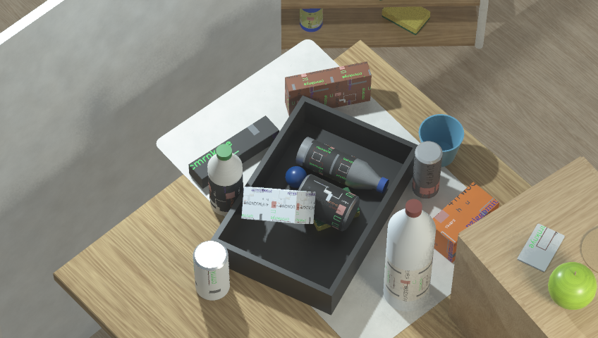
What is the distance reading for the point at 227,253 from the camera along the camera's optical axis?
3893 millimetres

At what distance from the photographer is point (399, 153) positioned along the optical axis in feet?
13.497

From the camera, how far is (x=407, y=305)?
3.943 m

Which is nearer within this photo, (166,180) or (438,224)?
(438,224)

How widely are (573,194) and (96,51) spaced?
1.002 m

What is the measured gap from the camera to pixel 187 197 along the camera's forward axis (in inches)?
161.42

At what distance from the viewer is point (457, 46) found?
538.7 cm

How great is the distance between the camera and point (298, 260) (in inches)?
158.20

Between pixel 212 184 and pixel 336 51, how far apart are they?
144.3 cm

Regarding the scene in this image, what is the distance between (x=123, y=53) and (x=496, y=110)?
4.548ft

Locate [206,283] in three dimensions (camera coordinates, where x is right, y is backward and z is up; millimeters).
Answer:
(-173, -3916, -216)

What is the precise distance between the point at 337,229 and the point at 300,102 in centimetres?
27.2

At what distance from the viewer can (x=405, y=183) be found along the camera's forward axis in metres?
4.086

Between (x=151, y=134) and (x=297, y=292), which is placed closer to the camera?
(x=297, y=292)

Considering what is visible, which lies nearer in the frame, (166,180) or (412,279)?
(412,279)

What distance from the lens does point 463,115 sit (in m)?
5.269

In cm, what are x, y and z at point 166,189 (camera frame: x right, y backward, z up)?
(-26.2, -411.1, -4.0)

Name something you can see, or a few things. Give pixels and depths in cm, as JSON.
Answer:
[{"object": "box", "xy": [330, 86], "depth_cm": 414.6}, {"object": "bottle", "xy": [224, 179], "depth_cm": 396.7}]
